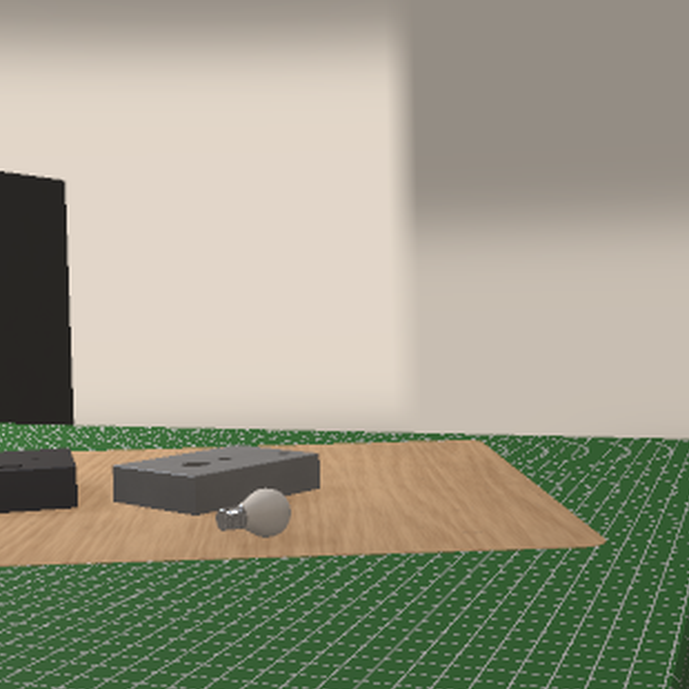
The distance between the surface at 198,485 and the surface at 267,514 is 0.087 m.
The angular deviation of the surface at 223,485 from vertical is 1 degree.
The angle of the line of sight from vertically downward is 87 degrees.
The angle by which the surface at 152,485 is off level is 90 degrees.
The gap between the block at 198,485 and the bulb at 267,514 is 0.062 m.
